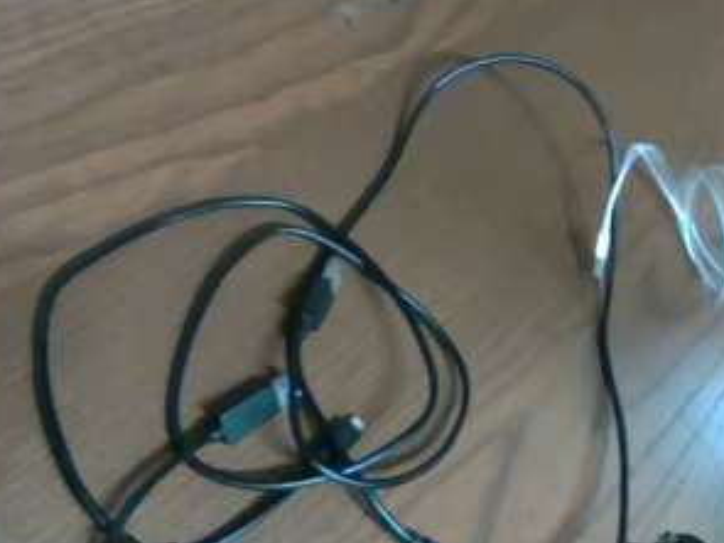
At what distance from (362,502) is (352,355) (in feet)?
0.214

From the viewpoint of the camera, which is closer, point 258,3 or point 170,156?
point 170,156

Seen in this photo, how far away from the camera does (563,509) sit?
0.384 meters

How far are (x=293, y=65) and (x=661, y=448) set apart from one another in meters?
0.287

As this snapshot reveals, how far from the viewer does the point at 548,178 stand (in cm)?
47.5

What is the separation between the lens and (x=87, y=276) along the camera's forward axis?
0.316 metres

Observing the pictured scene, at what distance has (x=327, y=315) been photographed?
1.187 ft

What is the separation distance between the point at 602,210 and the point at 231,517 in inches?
11.83

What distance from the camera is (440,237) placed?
41.4 centimetres

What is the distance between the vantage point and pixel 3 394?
0.285 m

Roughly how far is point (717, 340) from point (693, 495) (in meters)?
0.111

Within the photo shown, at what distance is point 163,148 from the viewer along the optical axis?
355mm

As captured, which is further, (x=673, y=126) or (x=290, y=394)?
(x=673, y=126)

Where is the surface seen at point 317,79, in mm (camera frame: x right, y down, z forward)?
(-22, -98, 416)

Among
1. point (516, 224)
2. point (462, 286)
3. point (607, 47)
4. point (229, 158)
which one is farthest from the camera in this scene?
point (607, 47)

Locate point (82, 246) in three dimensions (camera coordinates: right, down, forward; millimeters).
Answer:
(-110, -9, 321)

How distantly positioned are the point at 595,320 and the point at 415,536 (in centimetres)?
17.8

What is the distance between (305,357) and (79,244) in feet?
0.337

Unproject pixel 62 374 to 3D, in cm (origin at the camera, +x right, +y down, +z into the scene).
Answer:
(-10.9, 3.8, 29.8)

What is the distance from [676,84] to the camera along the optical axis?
590mm

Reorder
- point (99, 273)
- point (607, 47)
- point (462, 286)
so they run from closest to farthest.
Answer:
1. point (99, 273)
2. point (462, 286)
3. point (607, 47)

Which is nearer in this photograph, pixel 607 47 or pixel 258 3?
pixel 258 3

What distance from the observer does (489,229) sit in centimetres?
43.3
